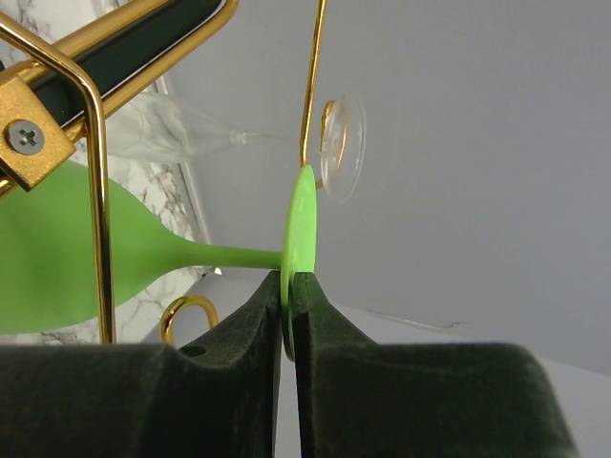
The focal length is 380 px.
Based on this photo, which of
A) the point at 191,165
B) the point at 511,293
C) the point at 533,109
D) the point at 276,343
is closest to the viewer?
the point at 276,343

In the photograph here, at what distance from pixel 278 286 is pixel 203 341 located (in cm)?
4.4

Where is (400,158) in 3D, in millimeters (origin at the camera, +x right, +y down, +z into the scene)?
(105, -81, 425)

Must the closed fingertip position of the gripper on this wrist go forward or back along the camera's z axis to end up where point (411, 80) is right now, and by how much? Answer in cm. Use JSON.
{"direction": "forward", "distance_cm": 22.3}

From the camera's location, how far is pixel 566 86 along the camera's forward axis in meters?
0.324

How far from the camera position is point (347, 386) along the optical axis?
1.28 inches

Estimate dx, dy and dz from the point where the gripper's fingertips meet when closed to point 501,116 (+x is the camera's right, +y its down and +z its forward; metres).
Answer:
(0.194, -0.128, 0.209)

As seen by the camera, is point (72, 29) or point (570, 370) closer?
point (72, 29)

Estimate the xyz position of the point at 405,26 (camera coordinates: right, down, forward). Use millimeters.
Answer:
(91, -190, 347)

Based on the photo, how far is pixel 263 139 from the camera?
0.483 m

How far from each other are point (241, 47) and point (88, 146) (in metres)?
0.377

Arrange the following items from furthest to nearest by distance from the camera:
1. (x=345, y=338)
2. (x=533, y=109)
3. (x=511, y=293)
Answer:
(x=511, y=293) → (x=533, y=109) → (x=345, y=338)

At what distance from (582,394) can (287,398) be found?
14.38 inches

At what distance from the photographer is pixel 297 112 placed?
441 millimetres

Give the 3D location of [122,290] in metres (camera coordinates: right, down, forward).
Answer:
(-0.071, 0.023, 0.143)

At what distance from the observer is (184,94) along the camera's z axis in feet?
1.602

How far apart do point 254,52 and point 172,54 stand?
0.337 m

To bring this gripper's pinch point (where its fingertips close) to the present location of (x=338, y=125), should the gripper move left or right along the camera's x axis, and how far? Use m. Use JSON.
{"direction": "right", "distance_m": 0.026}

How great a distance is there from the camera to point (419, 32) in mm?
346

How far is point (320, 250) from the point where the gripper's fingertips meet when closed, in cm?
40.8

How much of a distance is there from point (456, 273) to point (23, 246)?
1.503 feet

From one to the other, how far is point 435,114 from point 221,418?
388mm

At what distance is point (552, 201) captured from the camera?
0.382 m

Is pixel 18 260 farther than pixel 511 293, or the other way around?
pixel 511 293

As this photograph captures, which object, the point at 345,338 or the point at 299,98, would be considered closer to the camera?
the point at 345,338

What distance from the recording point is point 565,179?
36.5 cm

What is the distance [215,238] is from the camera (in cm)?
63.6
